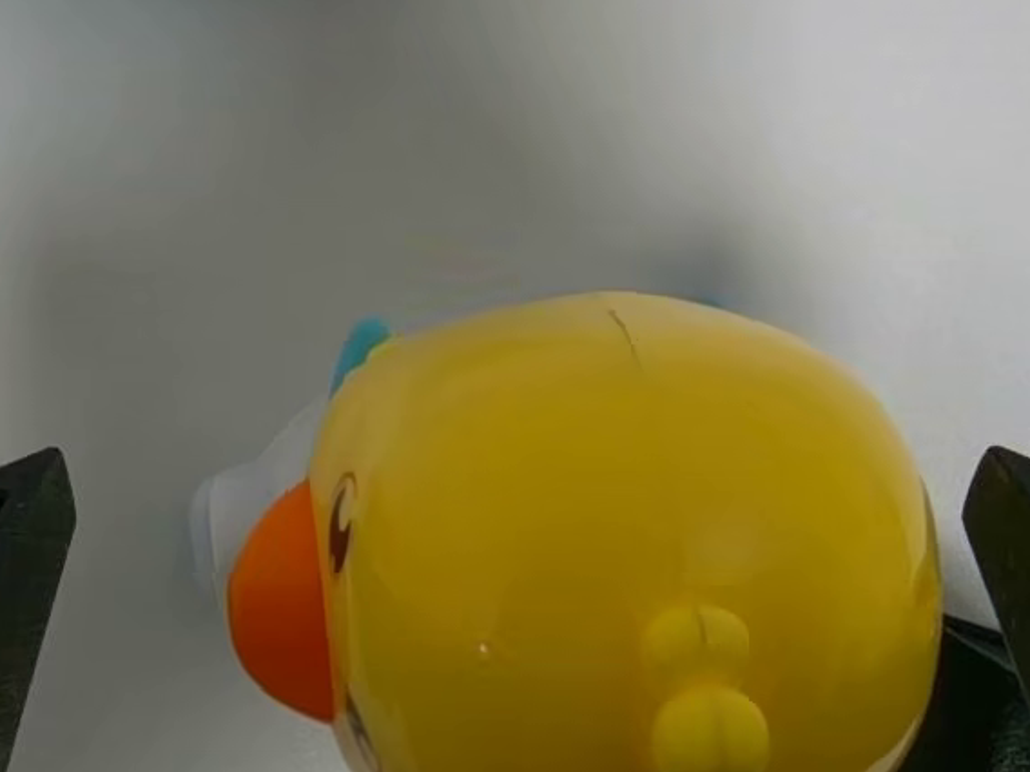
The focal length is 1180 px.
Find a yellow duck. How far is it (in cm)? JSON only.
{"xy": [622, 586], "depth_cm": 8.0}
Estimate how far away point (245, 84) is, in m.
0.188
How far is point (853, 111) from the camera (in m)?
0.189
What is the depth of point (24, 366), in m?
0.194
